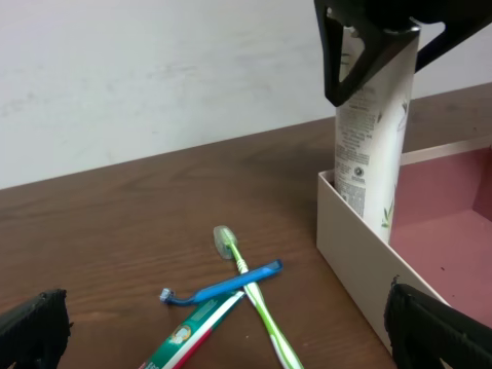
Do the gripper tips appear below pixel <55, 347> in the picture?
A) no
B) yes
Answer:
A
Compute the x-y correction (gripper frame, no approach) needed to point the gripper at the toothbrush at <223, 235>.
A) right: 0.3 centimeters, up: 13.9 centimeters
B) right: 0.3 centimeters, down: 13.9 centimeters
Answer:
B
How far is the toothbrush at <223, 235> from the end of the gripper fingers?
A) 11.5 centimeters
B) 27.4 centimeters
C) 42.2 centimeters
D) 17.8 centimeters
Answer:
B
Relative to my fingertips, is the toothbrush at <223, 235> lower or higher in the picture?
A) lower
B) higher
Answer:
B
